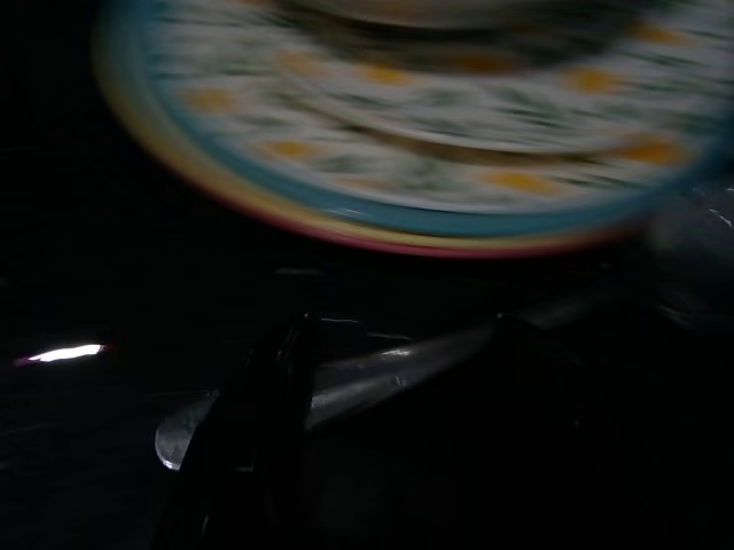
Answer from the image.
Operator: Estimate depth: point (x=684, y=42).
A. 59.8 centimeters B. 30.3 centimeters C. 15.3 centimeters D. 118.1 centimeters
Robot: C.
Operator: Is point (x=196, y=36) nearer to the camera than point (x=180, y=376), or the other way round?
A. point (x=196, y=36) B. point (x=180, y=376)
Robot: B.
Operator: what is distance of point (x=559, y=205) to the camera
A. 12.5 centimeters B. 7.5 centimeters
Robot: A.
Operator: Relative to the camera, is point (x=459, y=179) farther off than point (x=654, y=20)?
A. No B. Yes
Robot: A.
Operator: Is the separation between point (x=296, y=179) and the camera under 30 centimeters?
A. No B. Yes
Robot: B.
